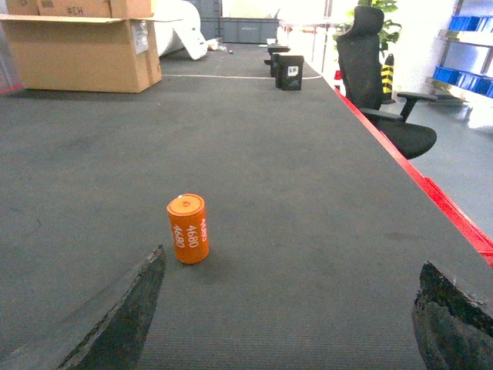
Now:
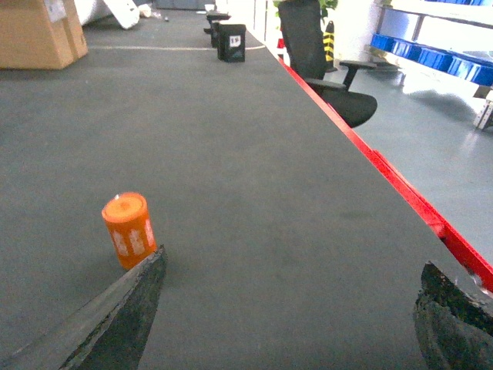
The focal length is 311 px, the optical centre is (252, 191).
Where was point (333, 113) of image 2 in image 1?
[386, 141]
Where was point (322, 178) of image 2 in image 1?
[369, 200]
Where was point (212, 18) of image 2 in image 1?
[273, 50]
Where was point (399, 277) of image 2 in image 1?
hidden
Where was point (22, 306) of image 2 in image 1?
[95, 281]
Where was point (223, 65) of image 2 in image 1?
[280, 92]
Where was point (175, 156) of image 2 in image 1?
[230, 170]
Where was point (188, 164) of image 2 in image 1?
[241, 178]
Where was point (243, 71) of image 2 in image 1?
[299, 98]
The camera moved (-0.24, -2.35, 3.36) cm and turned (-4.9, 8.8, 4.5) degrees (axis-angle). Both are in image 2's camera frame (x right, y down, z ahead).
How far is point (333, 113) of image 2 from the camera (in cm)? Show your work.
Match in image 1: (386, 141)
Lens distortion: small
With the camera's turn undone = (386, 141) rotated by (4.9, -8.8, -4.5) degrees = (329, 108)
Shift in y = 108 − 113 = -5 px, too small to triangulate
Depth by eye ≈ 80.6 cm
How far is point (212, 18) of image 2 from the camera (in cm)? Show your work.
Match in image 1: (273, 50)
Lens distortion: small
With the camera's turn undone = (273, 50) rotated by (4.9, -8.8, -4.5) degrees = (212, 16)
Shift in y = 16 − 18 = -2 px, too small to triangulate
Depth by eye ≈ 133.2 cm
